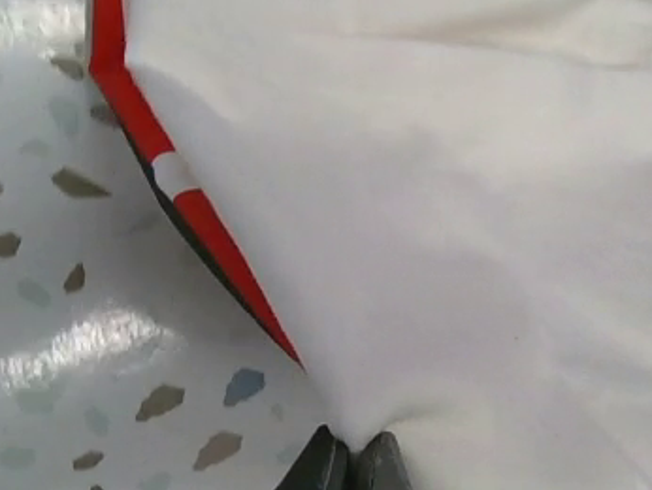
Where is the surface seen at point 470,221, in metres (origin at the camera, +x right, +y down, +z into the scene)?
(0.052, -0.008, 0.261)

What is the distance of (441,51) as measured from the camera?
0.29 m

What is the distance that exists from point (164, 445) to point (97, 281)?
6.6 cm

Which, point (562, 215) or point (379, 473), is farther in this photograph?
point (562, 215)

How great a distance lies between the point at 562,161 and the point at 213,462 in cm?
18.4

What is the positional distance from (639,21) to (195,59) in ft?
0.67

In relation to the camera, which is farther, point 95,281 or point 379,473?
point 95,281

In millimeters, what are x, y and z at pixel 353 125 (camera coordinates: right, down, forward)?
(10, -41, 263)

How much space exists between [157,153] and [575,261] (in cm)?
15.1

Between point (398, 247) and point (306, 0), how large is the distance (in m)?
0.10

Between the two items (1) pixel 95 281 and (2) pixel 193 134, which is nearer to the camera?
(2) pixel 193 134

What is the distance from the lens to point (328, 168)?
246mm

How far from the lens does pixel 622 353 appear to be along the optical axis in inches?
9.57

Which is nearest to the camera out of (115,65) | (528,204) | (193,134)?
(193,134)

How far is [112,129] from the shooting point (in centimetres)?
25.5

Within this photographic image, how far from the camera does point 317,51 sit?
270mm

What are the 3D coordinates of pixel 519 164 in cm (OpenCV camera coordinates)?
(7.6, -3.1, 28.8)

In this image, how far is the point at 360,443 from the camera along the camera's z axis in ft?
0.41

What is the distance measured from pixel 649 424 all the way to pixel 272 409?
0.14m

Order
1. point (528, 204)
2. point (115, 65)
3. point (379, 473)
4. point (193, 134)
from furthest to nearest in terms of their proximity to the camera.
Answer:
point (528, 204), point (115, 65), point (193, 134), point (379, 473)

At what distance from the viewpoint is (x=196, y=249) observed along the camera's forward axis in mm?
266

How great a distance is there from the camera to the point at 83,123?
0.825 ft

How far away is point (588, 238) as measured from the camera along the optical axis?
0.28m
